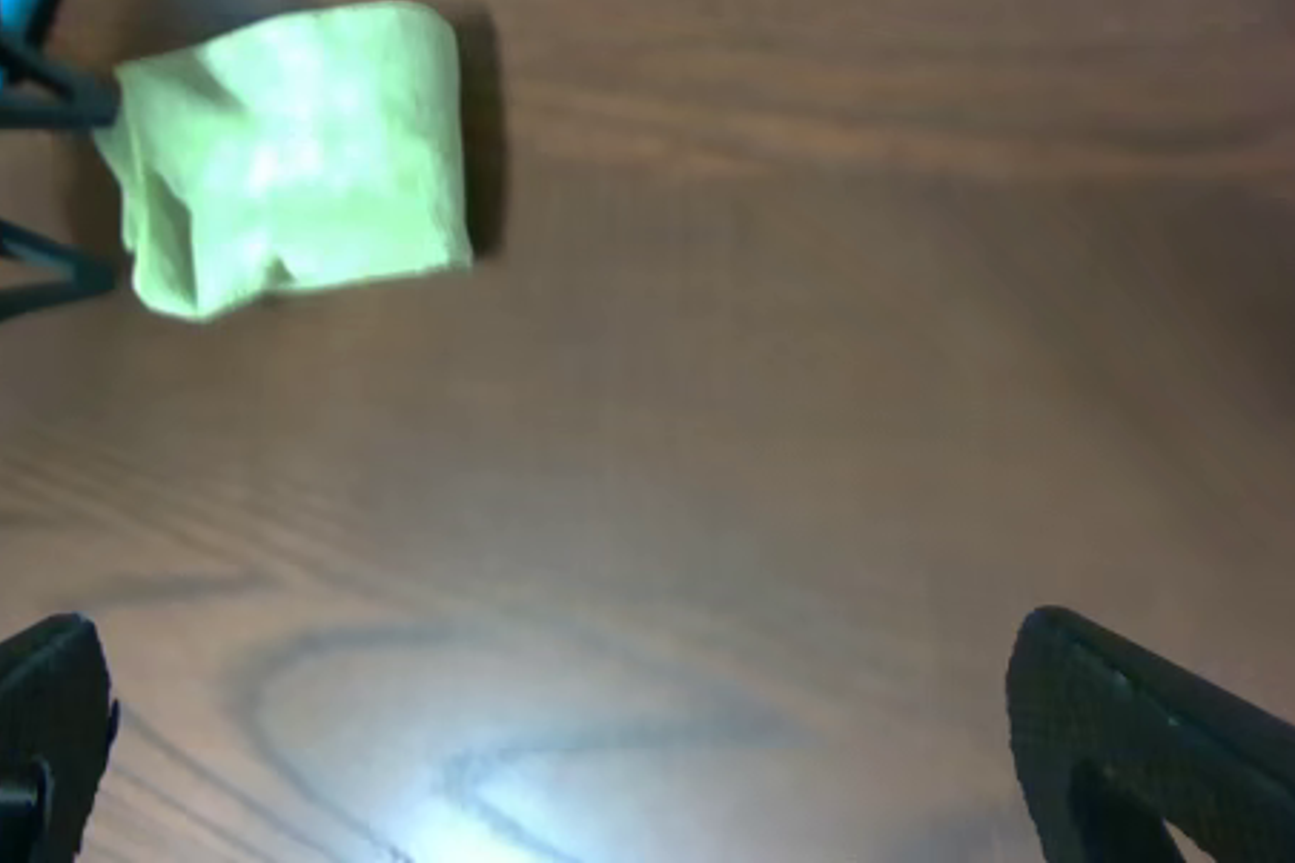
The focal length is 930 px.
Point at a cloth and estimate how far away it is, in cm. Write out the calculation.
Location: (282, 147)
Edges: (261, 24), (316, 288)
Apparent size = √((316 − 261)² + (288 − 24)²) = 270 px
Physical size ≈ 10.7 cm
Distance = focal length × physical size / apparent size = 930 × 10.7 / 270 = 36.9 cm
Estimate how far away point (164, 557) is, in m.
0.381
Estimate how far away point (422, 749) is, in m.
0.318
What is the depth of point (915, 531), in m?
0.282
